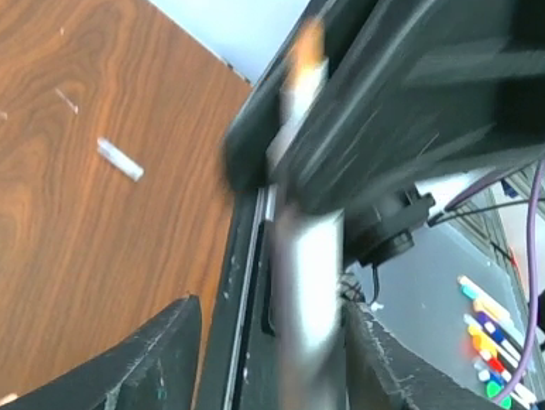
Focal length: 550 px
closer: the point at (x=252, y=327) or the point at (x=397, y=307): point at (x=252, y=327)
real distance the point at (x=383, y=260) to the point at (x=143, y=95) (cm): 27.3
measured distance the point at (x=305, y=324) to the point at (x=397, y=307) (cm): 55.0
the point at (x=448, y=276) z-depth (cm): 78.5
